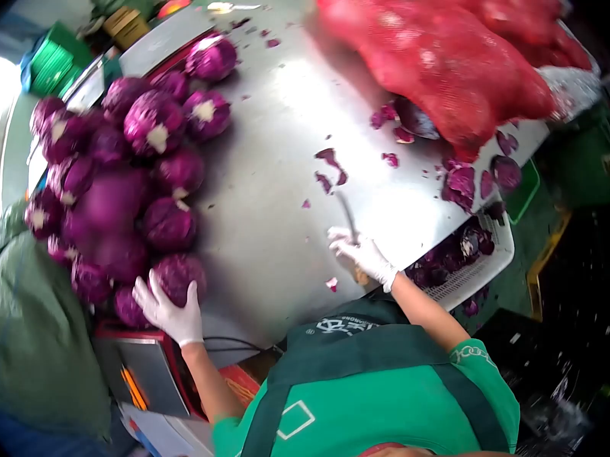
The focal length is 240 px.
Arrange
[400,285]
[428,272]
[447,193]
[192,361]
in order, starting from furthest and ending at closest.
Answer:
[428,272], [447,193], [400,285], [192,361]

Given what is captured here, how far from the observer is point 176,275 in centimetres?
37.0

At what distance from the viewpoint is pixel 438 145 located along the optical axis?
494mm

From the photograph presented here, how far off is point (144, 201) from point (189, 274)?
0.629ft

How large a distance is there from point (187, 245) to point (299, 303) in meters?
0.265

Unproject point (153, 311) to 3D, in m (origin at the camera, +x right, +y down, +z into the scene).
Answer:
(-0.257, 0.142, 0.322)

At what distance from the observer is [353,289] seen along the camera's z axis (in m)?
0.485

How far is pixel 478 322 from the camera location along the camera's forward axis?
3.515 feet

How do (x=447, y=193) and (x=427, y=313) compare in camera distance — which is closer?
(x=427, y=313)

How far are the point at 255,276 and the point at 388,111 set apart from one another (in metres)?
0.505

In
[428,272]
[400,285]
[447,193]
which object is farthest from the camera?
[428,272]

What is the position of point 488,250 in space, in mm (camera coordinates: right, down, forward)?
(830, 97, 816)

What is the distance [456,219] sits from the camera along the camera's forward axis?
503 mm

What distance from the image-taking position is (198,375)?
310 mm

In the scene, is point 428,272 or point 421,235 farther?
point 428,272

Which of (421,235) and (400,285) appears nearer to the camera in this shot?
(400,285)

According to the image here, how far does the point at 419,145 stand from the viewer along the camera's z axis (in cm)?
50.4

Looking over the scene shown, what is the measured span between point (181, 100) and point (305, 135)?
1.010 ft

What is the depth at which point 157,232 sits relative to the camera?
37.6 cm

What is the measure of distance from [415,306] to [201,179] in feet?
1.607

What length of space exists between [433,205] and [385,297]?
0.812 ft

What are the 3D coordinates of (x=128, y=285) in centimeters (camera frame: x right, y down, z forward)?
(-34.9, 11.4, 36.1)

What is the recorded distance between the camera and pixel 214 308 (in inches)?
19.70
